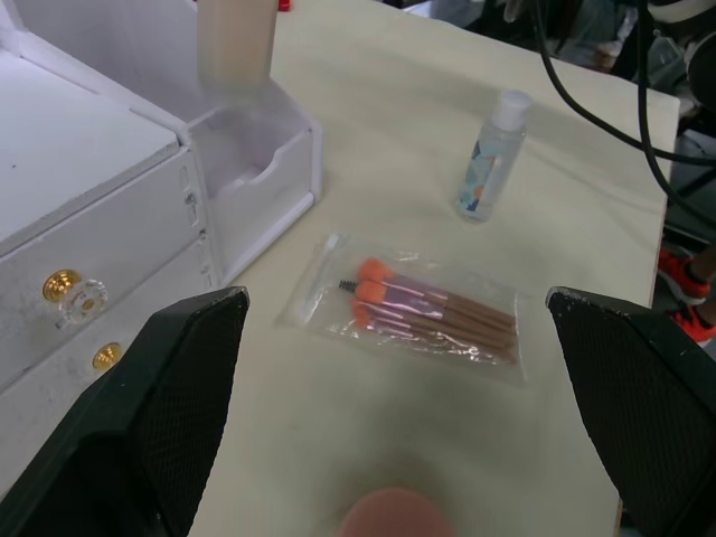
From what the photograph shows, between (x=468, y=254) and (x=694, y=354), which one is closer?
(x=694, y=354)

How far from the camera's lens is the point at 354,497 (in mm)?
211

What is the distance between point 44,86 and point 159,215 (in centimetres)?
9.4

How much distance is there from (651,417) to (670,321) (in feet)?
0.055

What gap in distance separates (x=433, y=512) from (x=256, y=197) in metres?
0.198

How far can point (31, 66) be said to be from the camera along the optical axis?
0.224 metres

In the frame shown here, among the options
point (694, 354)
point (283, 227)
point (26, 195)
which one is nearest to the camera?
point (694, 354)

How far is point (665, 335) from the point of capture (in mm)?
69

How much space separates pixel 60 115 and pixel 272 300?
0.150 m

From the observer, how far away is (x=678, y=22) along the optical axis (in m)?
0.283

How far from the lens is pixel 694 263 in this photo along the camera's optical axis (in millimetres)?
1123

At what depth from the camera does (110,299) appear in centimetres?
19.1

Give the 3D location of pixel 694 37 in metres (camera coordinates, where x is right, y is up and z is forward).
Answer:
(0.217, 0.146, 0.281)

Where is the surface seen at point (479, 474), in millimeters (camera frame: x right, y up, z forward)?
(62, -107, 222)

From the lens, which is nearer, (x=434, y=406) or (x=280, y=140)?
(x=434, y=406)

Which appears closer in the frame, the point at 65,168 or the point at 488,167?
the point at 65,168

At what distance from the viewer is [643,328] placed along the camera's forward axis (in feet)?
0.232

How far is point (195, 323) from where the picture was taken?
2.85 inches

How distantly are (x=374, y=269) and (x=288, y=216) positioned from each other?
73 millimetres

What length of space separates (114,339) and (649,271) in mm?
364

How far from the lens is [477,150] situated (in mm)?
322

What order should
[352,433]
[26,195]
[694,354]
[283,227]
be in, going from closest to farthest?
[694,354], [26,195], [352,433], [283,227]

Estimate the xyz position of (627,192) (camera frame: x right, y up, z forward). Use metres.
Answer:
(0.248, 0.066, 0.401)
